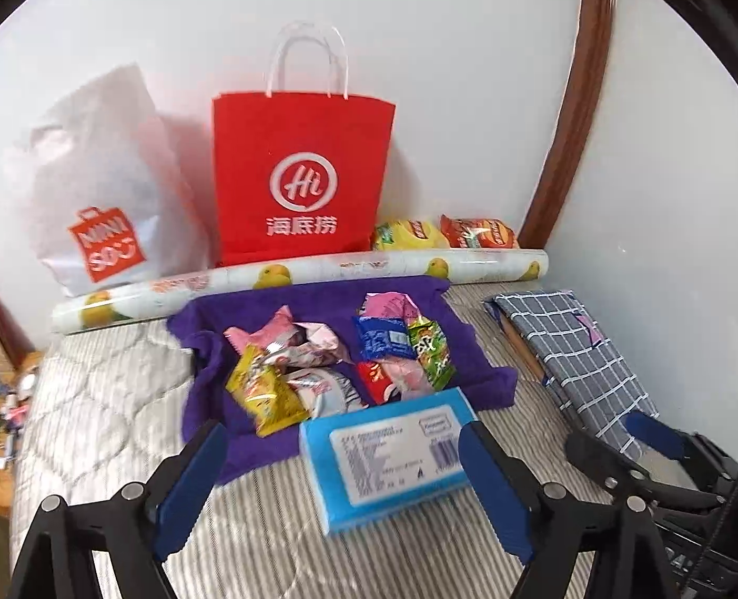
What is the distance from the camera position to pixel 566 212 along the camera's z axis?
65.9 cm

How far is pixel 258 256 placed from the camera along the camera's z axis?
0.442 m

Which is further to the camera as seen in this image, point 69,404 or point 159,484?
point 69,404

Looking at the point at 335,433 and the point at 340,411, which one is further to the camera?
the point at 340,411

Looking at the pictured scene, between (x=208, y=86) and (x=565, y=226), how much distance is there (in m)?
0.777

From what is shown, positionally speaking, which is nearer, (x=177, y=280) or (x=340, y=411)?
(x=340, y=411)

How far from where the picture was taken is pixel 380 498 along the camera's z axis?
203mm

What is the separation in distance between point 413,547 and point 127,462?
28.5 cm

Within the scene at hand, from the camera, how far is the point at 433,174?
587 millimetres

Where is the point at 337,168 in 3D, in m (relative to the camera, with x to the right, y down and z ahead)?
(-0.038, -0.172, 0.398)

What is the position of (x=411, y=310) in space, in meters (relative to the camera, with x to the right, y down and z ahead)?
(0.049, 0.012, 0.377)

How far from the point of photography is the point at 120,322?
33.6cm

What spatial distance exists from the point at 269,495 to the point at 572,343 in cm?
48.3

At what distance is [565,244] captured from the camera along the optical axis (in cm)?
67.8

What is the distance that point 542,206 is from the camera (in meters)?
0.687

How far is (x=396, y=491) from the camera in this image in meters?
0.209

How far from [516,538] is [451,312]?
0.384 meters
